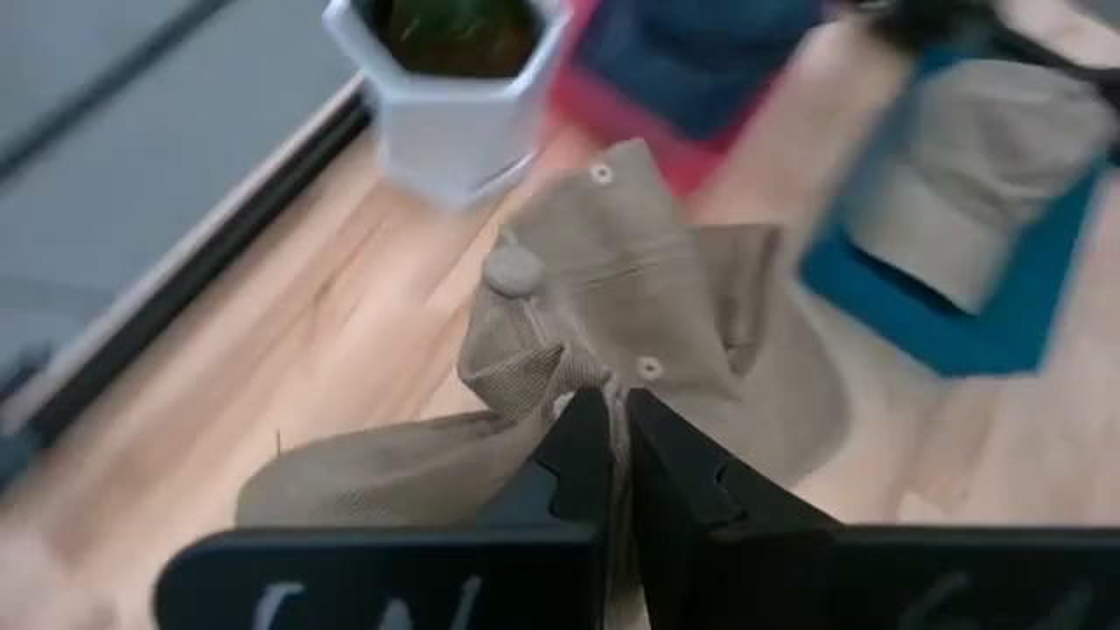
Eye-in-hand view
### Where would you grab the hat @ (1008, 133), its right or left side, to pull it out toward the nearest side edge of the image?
right

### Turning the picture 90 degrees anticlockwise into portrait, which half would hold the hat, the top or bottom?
top

